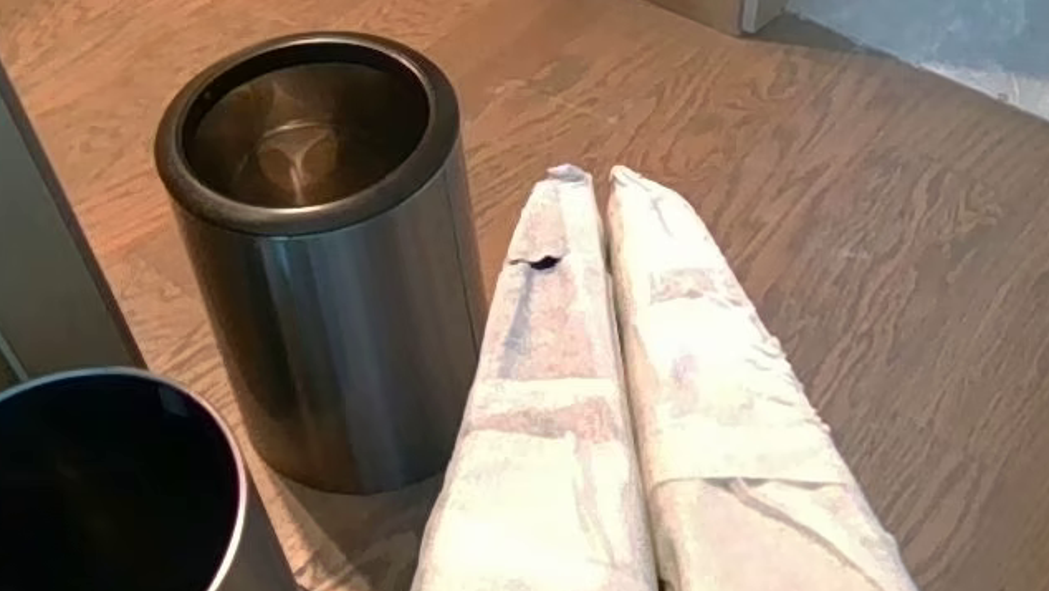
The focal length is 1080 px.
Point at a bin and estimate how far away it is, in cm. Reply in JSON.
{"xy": [316, 247], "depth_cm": 68.7}
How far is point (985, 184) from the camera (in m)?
1.11
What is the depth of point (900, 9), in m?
1.32
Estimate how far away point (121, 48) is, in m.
1.33
